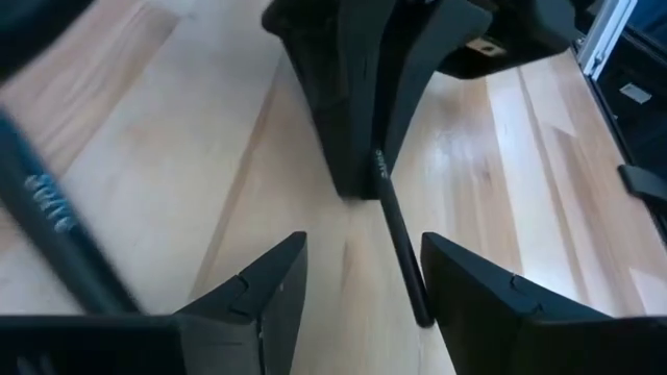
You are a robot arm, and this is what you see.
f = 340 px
Give the range difference of pixel (644, 313) relative to pixel (206, 57). Tell me briefly.
Looks like 4.4cm.
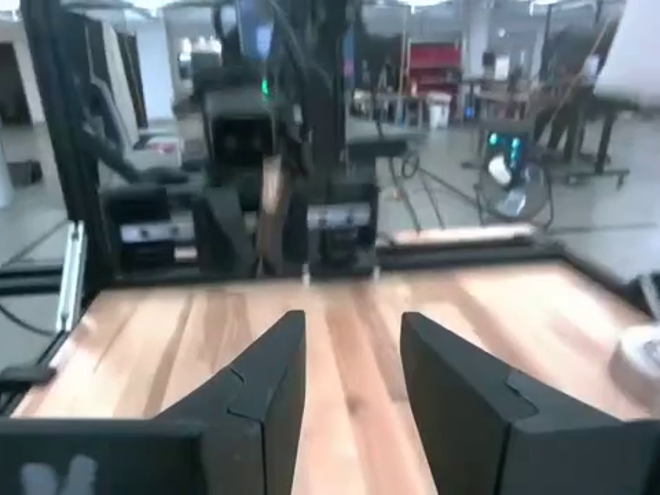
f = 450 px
Give the range difference of pixel (360, 410) relative to pixel (477, 374). Tell me briefly.
Looks like 33.9cm.
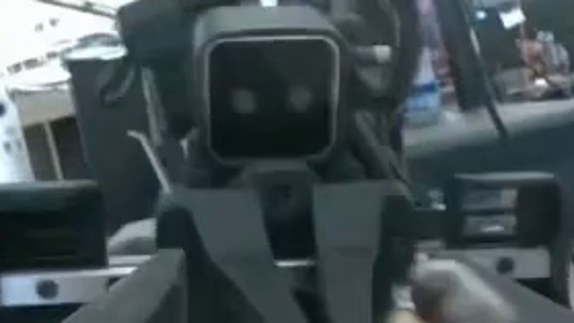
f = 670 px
Give the range difference of pixel (184, 7) relative to pixel (289, 198). Tell me briefly.
Looks like 8.5cm.
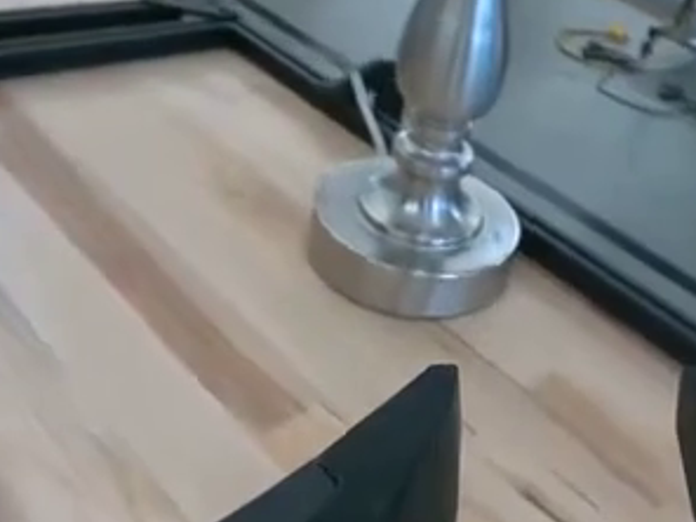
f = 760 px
Give the range difference of pixel (657, 55) relative to pixel (116, 511). Tell me briefly.
Looks like 291.8cm.
